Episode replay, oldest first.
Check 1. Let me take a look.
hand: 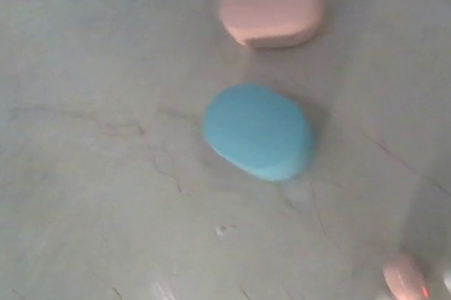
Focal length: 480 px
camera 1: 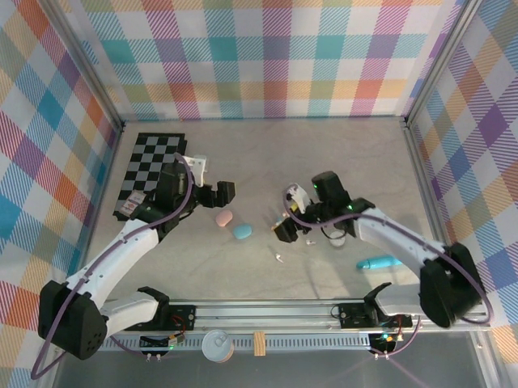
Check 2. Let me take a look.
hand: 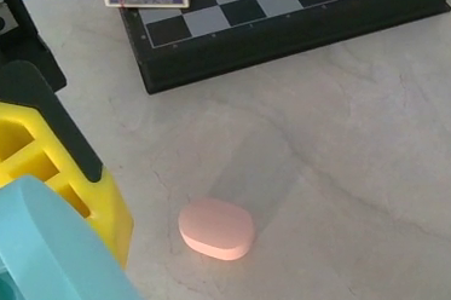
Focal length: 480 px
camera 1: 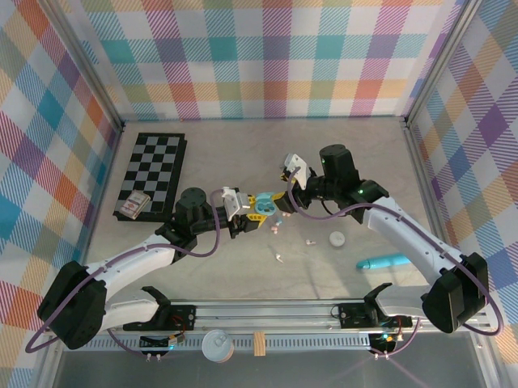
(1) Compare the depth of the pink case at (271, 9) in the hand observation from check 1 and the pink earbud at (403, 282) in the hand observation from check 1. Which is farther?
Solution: The pink case is deeper.
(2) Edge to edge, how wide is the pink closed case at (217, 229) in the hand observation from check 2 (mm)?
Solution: Around 61 millimetres across.
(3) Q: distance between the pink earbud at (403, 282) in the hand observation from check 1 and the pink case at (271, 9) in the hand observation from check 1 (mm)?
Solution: About 158 millimetres.
